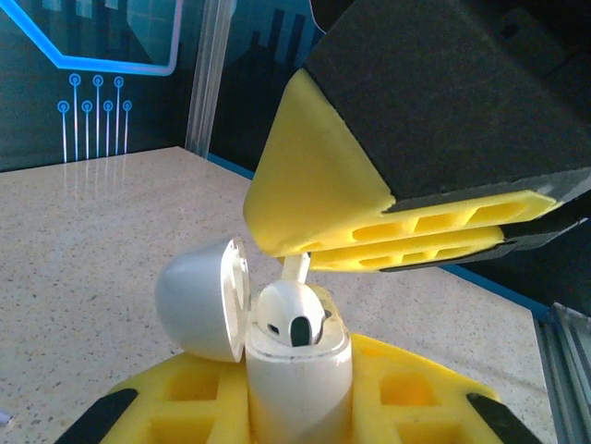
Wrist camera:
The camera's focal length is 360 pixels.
Distance from the point at x=184, y=56 to the hinged lid near x=199, y=301 (centimetres)? Answer in JSON. -> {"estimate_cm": 72.2}
How much distance lies between the point at x=58, y=263 and the charging case near x=297, y=375, point to point (centimetres)? Answer in JSON. -> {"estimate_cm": 38.4}
Depth check: which is nearer the camera, the charging case near x=297, y=375 or the point at x=58, y=263? Answer in JSON. -> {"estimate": "charging case near x=297, y=375"}
Tell me the distance from the camera to the hinged lid near x=199, y=301. [centimetres] Answer in JSON. -> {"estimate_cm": 6.1}
I'd like to know which is nearer the camera: the point at x=379, y=30 or the point at x=416, y=305. Answer in JSON. -> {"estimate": "point at x=379, y=30"}
From the viewpoint of this shot, is the point at x=412, y=292 under 120 cm away? Answer in JSON. -> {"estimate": true}
What's the camera's distance to the point at x=545, y=28 (centimetres)? Answer in JSON. -> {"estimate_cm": 6.6}
How far away from the viewer does the point at x=295, y=36 sit (centimetres)? Answer in JSON. -> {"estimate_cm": 63.9}
